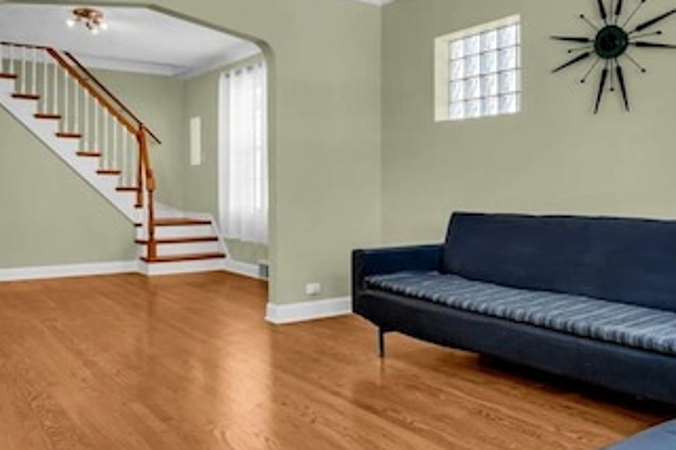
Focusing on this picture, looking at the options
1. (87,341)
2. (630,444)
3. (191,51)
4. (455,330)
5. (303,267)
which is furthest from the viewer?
(191,51)

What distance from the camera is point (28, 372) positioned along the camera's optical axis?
351cm

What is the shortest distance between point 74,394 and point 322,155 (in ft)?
8.64

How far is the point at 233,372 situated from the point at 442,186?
2.12m

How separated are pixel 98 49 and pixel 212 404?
567 cm

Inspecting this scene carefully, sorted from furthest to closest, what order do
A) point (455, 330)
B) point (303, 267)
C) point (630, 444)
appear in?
point (303, 267), point (455, 330), point (630, 444)

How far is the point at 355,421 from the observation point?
279cm

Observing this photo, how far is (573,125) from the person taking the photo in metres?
3.81

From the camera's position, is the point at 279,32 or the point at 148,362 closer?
the point at 148,362

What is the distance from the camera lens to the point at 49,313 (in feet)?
16.9

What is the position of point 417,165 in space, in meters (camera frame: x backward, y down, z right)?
(-4.97, -0.47, 0.62)

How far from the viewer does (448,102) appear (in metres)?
4.80

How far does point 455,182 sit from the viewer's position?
461 cm

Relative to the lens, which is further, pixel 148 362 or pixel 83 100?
pixel 83 100

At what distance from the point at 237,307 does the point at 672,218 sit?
11.3 ft

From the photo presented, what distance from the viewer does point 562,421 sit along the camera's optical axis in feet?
9.14

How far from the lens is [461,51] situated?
4.72m

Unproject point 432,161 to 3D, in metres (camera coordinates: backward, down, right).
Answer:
(-4.83, -0.49, 0.72)

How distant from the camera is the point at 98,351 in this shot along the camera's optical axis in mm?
3956

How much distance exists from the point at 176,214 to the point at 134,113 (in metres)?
1.48

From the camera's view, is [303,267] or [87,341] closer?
[87,341]

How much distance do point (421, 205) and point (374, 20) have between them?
1652 mm

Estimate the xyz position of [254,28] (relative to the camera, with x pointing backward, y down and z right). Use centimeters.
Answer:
(-465, -146, -62)
